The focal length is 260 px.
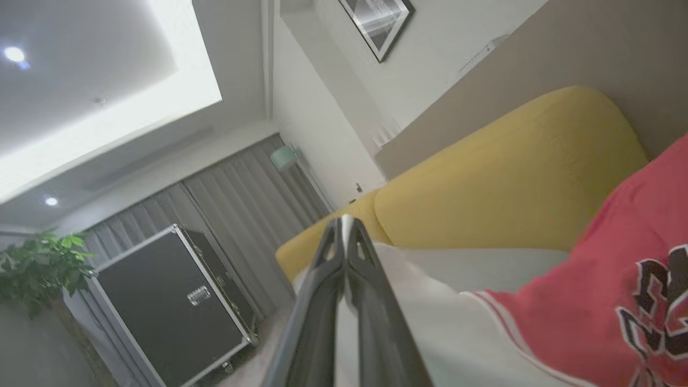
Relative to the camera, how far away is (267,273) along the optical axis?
328.0 cm

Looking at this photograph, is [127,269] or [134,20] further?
[127,269]

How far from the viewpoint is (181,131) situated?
9.324ft

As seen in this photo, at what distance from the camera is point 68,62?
165.0 centimetres

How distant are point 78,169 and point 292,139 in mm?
2143

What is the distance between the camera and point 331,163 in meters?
2.588

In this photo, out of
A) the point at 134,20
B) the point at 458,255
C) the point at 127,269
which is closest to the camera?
the point at 458,255

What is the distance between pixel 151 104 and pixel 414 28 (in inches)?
95.09

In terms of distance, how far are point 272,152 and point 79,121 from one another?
192.7cm

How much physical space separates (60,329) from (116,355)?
628mm

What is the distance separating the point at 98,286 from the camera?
6.252ft

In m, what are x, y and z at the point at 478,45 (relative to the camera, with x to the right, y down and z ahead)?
(0.592, -0.704, 1.136)

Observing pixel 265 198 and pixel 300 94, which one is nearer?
pixel 300 94

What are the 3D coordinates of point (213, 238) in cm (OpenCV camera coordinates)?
(-159.7, 41.7, 319.0)

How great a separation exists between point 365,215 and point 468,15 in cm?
114.2

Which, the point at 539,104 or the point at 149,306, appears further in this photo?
the point at 149,306

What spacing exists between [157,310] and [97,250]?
1.639 m

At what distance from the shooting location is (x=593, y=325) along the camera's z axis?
17.2cm

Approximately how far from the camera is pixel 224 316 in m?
2.121

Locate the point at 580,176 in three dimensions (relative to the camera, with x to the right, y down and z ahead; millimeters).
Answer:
(527, -64, 568)

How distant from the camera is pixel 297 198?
3541 millimetres

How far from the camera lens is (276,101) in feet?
9.836

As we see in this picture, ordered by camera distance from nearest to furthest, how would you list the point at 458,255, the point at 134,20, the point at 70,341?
the point at 458,255 < the point at 134,20 < the point at 70,341
